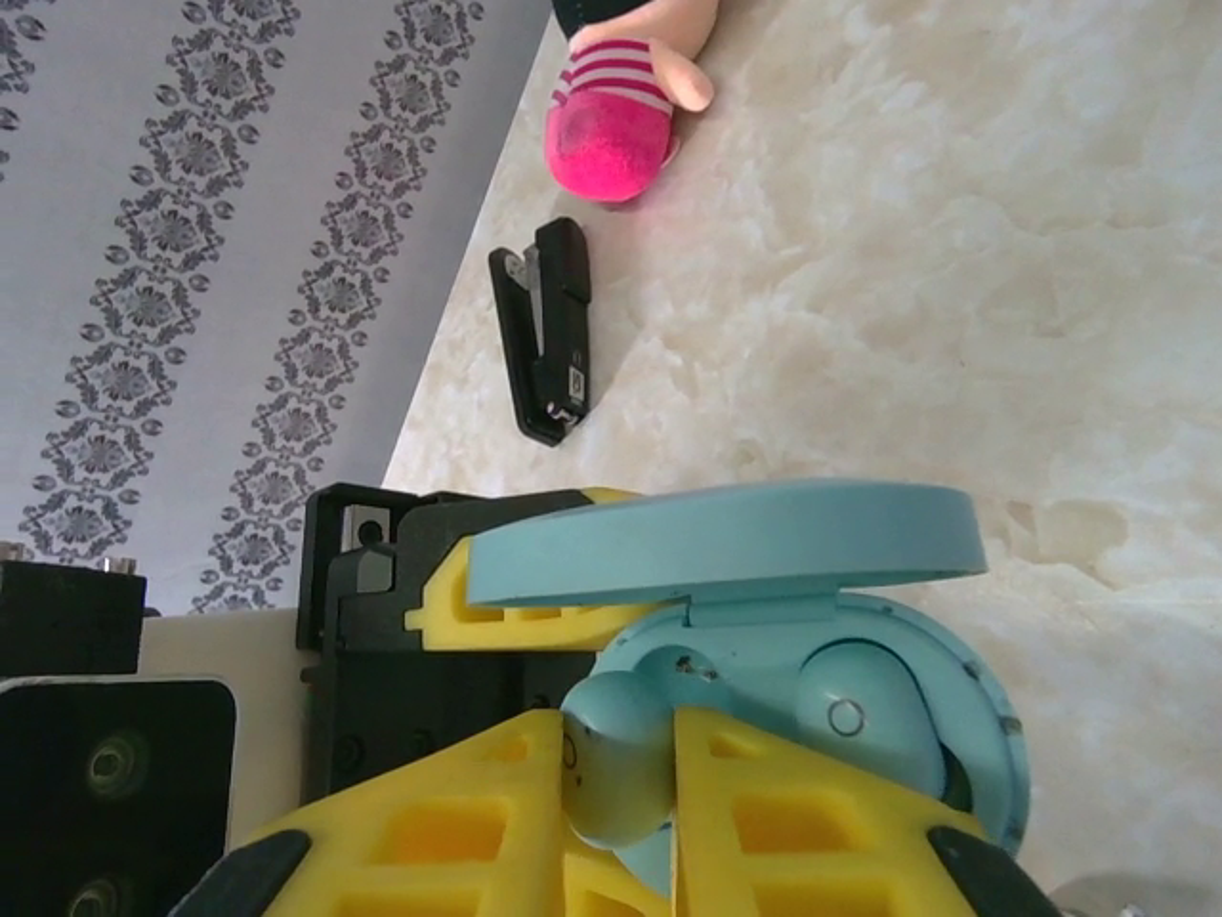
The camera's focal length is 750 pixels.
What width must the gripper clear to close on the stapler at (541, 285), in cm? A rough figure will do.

6 centimeters.

